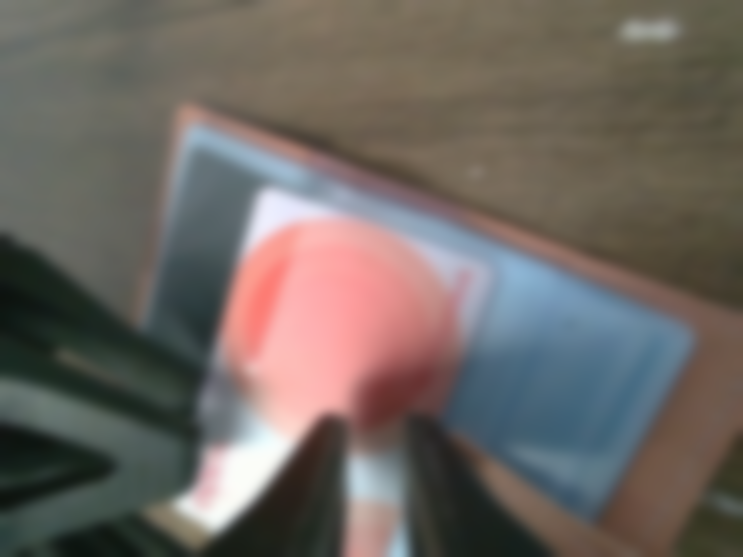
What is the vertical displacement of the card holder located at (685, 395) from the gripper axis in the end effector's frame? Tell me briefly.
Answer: Jog 21 millimetres up.
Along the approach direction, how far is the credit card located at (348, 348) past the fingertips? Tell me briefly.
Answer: It's 9 millimetres.
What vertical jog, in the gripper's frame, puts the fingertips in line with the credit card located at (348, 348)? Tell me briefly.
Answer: About 17 millimetres up.
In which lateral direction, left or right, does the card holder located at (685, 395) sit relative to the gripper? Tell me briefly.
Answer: Right, that's it.
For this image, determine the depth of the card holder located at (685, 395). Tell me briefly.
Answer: The depth is 77 millimetres.
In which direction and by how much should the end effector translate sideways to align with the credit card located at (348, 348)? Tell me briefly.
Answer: My estimate is 6 millimetres to the left.
